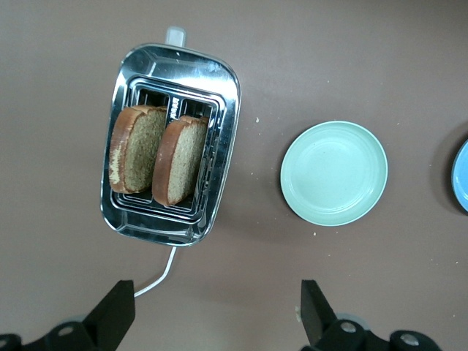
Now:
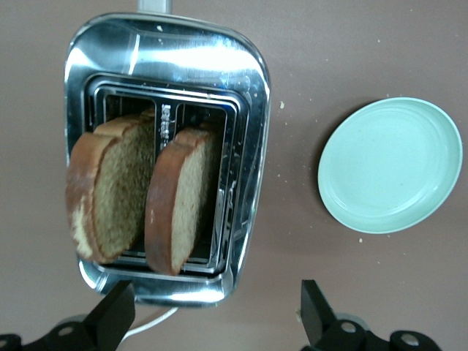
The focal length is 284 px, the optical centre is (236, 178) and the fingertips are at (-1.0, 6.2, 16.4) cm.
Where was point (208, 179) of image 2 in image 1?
[197, 154]
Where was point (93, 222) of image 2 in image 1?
[124, 158]
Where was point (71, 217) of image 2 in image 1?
[111, 153]
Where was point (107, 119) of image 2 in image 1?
[138, 104]
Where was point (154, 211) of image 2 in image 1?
[162, 154]
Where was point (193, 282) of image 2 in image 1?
[178, 222]
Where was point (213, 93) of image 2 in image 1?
[204, 94]
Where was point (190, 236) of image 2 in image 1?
[180, 185]
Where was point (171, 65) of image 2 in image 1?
[182, 75]
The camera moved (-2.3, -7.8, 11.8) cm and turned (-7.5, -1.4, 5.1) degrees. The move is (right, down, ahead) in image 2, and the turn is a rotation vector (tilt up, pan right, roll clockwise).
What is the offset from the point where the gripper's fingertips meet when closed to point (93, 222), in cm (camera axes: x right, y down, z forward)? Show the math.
Match in image 1: (124, 158)
Lens distortion: small
Without the rotation = (124, 158) rotated by (7.5, 1.4, -5.1) degrees = (127, 130)
Parallax in y = 130 - 222 = -92 px
Pixels from centre = 130 - 178 = -48 px
Depth = (focal length * move down - pixels from centre * move ahead) / parallax = (284 * (-7.8) - (-48) * 11.8) / (-92) = (-2215.2 - (-566.4)) / (-92) = -1648.8 / (-92) = 17.9 cm
Right of the camera = (x - centre x) * depth / focal length = (93 - 236) * 17.9 / 284 = -9.0 cm
Down from the camera = (y - centre y) * depth / focal length = (222 - 178) * 17.9 / 284 = 2.8 cm
Offset = (right, down, depth) - fingertips = (-9.0, 2.8, 17.9) - (-1.0, 6.2, 16.4) = (-8.0, -3.4, 1.5) cm
If I closed now, would that point be between the fingertips? no
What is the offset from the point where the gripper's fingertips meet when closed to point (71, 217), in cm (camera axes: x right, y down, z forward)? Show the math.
Match in image 1: (111, 153)
Lens distortion: small
Without the rotation = (111, 153) rotated by (7.5, 1.4, -5.1) degrees = (114, 127)
Parallax in y = 127 - 217 = -90 px
Pixels from centre = 127 - 178 = -51 px
Depth = (focal length * move down - pixels from centre * move ahead) / parallax = (284 * (-7.8) - (-51) * 11.8) / (-90) = (-2215.2 - (-601.8)) / (-90) = -1613.4 / (-90) = 17.9 cm
Right of the camera = (x - centre x) * depth / focal length = (71 - 236) * 17.9 / 284 = -10.4 cm
Down from the camera = (y - centre y) * depth / focal length = (217 - 178) * 17.9 / 284 = 2.5 cm
Offset = (right, down, depth) - fingertips = (-10.4, 2.5, 17.9) - (-1.0, 6.2, 16.4) = (-9.4, -3.7, 1.5) cm
If I closed now, would that point be between the fingertips? no
